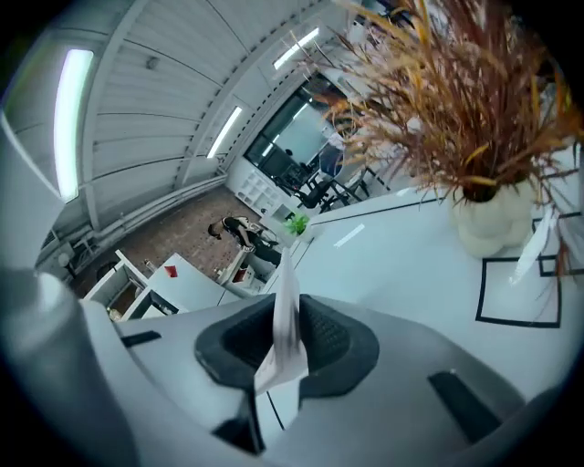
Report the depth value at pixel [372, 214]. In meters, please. 0.284
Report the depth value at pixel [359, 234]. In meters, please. 0.281
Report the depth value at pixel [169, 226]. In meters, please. 2.118
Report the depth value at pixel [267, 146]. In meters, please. 3.829
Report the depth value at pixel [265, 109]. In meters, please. 3.085
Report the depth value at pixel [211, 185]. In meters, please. 3.422
